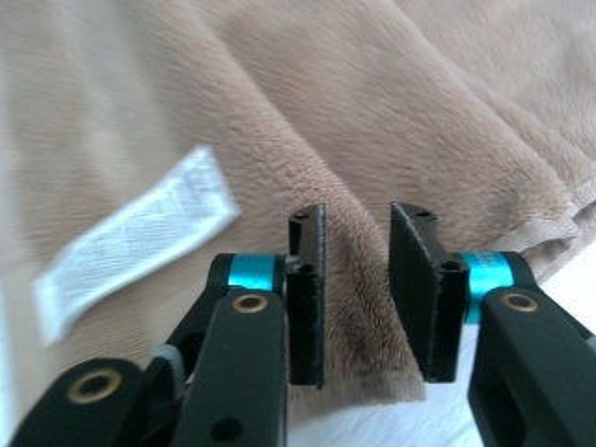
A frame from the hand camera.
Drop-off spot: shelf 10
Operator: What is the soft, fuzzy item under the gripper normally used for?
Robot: A soft cloth like this is normally used for drying or wiping things, or for keeping warm if it is a blanket.
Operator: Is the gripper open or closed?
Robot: It is open.
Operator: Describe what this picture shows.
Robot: A black gripper with bright blue bands is held open over a fuzzy tan cloth that has a white tag on its left side, with a pale surface beneath.
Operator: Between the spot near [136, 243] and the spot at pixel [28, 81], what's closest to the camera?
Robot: the spot near [136, 243]
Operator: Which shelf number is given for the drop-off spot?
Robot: Shelf 10
